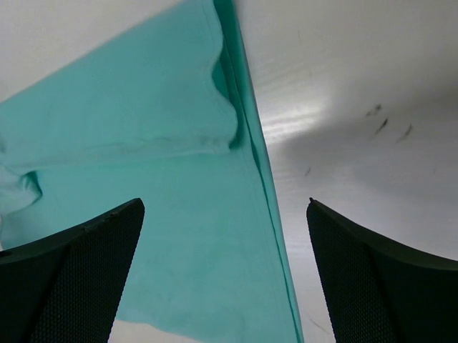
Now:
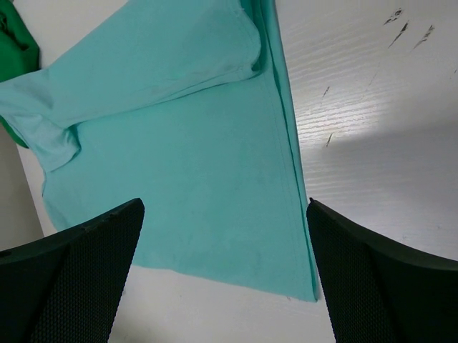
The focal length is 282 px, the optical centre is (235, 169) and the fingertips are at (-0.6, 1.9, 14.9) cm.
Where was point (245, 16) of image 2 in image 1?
[220, 94]
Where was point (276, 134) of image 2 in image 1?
[257, 209]
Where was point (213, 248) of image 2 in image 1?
[195, 309]
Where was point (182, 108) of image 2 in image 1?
[154, 171]
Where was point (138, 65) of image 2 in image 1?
[103, 119]
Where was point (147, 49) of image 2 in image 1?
[112, 105]
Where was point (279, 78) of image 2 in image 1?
[258, 156]
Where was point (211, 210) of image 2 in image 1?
[191, 273]
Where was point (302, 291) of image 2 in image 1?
out of view
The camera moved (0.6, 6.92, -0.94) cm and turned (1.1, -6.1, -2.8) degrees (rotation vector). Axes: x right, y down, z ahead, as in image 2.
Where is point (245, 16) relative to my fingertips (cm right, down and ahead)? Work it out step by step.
In image 1: (220, 94)
Lens distortion: small
With the camera's turn undone = (220, 94) rotated by (-1.1, 6.1, 2.8) degrees = (254, 100)
Disparity in y = 100 - 16 = 84 px
Pixels from centre = 100 - 169 = -69 px
Depth = (focal length * move down - pixels from centre * move ahead) / disparity = (282 * 6.92 - (-69) * (-0.94)) / 84 = (1951.44 - 64.86) / 84 = 1886.58 / 84 = 22.5 cm
Right of the camera ≈ 0.8 cm
Down from the camera ≈ -12.4 cm
Offset = (right, down, depth) - fingertips = (0.8, -12.4, 22.5) - (-0.6, 1.9, 14.9) = (1.4, -14.3, 7.6) cm
Between the fingers? no
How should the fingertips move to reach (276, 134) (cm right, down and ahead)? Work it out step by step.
In image 1: (257, 209)
Lens distortion: small
With the camera's turn undone = (257, 209) rotated by (-1.1, 6.1, 2.8) degrees = (286, 217)
Disparity in y = 217 - 134 = 83 px
Pixels from centre = 217 - 169 = 48 px
Depth = (focal length * move down - pixels from centre * move ahead) / disparity = (282 * 6.92 - 48 * (-0.94)) / 83 = (1951.44 - (-45.12)) / 83 = 1996.56 / 83 = 24.1 cm
Right of the camera = (x - centre x) * depth / focal length = (276 - 235) * 24.1 / 282 = 3.5 cm
Down from the camera = (y - centre y) * depth / focal length = (134 - 169) * 24.1 / 282 = -3.0 cm
Offset = (right, down, depth) - fingertips = (3.5, -3.0, 24.1) - (-0.6, 1.9, 14.9) = (4.1, -4.9, 9.2) cm
Between the fingers? no
